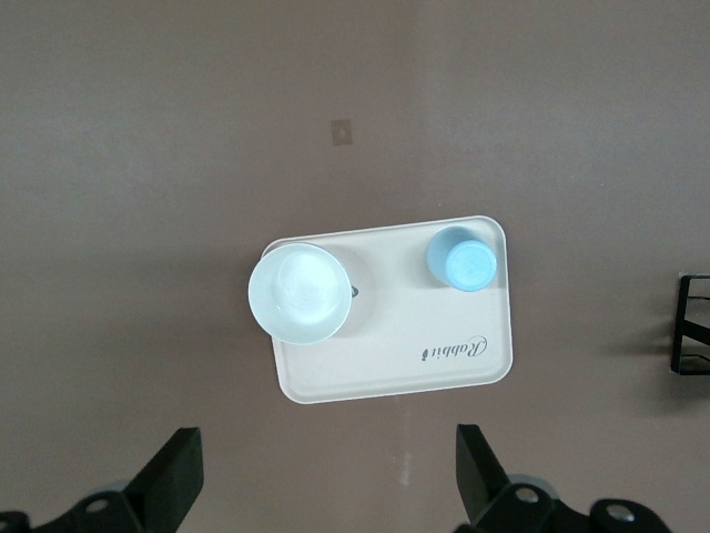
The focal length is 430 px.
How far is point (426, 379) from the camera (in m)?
0.570
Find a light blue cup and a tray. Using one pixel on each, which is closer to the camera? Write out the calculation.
Light blue cup: pixel (462, 261), depth: about 42.4 cm
Tray: pixel (415, 333), depth: about 56.0 cm
Depths: 42.4 < 56.0
Answer: light blue cup
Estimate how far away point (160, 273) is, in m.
0.553
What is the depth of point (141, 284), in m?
0.556
